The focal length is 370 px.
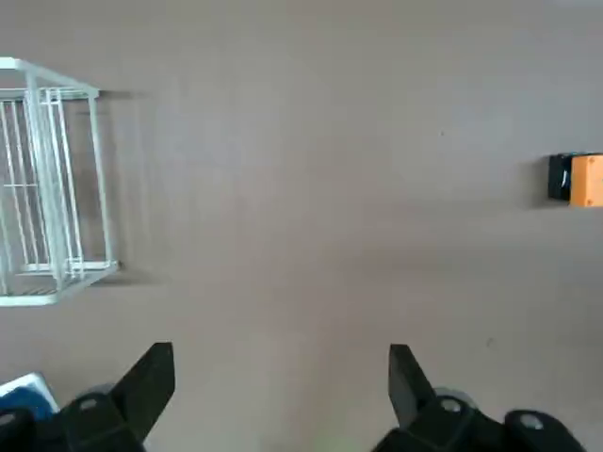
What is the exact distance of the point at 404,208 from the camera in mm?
633

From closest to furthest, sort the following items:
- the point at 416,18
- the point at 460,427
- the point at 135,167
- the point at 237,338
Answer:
1. the point at 460,427
2. the point at 416,18
3. the point at 135,167
4. the point at 237,338

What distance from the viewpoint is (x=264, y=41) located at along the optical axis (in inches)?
23.44

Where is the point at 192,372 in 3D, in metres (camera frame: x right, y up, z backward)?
(-0.210, -0.269, -0.691)

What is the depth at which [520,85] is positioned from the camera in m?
0.60

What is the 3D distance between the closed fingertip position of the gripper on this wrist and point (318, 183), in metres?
0.49

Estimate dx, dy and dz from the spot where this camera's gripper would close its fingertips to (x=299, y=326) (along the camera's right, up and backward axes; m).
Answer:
(0.001, -0.124, -0.516)

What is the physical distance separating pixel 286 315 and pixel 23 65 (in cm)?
52.9

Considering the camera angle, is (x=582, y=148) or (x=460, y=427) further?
(x=582, y=148)

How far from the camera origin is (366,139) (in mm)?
616

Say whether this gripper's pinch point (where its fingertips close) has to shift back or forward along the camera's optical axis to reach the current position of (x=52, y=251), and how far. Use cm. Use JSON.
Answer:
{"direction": "forward", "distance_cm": 35.0}

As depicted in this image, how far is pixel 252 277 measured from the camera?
65.9 centimetres

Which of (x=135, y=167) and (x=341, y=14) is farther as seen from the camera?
(x=135, y=167)

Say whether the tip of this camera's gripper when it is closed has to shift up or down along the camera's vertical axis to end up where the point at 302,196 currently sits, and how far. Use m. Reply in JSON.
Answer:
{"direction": "up", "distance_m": 0.111}

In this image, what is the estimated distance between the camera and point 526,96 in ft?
1.97

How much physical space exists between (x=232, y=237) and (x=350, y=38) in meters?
0.39

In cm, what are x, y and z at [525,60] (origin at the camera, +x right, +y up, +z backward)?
(36.3, 27.9, -59.2)

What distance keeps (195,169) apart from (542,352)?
712mm

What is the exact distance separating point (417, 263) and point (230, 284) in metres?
0.34

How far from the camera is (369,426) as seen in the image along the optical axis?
701mm

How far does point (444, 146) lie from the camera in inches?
24.23

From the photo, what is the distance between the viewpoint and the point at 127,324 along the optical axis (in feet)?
2.23

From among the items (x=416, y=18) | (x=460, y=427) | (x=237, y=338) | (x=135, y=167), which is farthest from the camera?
(x=237, y=338)

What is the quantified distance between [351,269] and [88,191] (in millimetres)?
486

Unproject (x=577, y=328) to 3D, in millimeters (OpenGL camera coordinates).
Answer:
(500, -177, -661)

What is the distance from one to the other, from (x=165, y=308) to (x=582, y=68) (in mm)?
823
